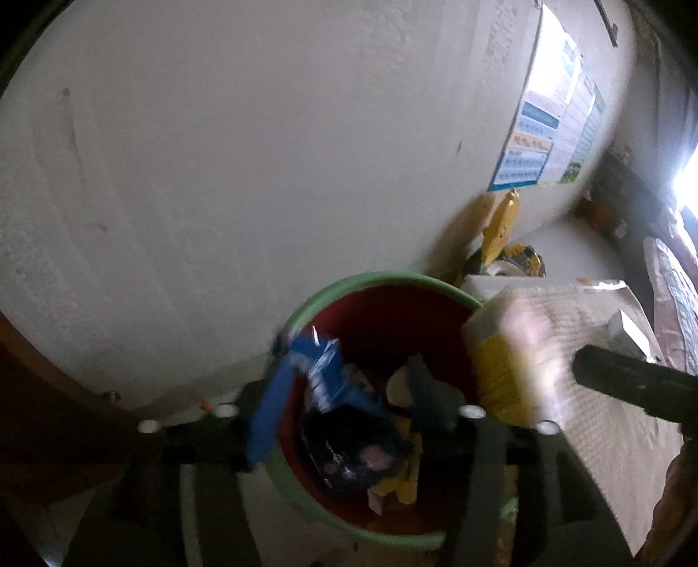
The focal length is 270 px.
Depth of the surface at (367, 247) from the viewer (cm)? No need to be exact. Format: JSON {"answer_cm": 54}
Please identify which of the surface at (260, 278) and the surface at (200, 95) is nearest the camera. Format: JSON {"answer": "surface at (200, 95)"}
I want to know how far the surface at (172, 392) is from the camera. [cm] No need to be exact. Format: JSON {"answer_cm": 51}
